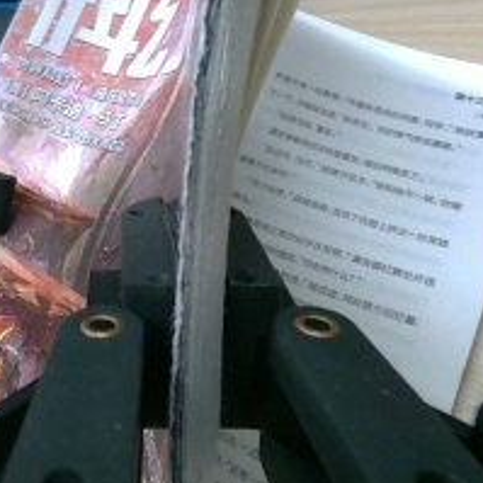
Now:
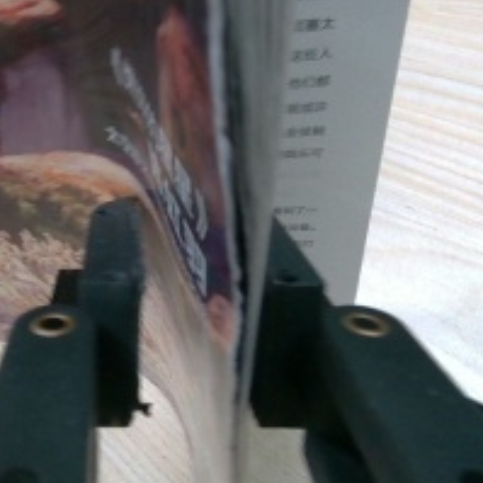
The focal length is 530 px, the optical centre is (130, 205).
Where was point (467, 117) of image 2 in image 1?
out of view
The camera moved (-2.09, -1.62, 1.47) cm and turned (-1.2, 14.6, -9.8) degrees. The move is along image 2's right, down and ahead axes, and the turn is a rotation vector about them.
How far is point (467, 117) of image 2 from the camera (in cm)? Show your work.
Same point in image 1: out of view, so can't triangulate
Depth ≈ 22.8 cm
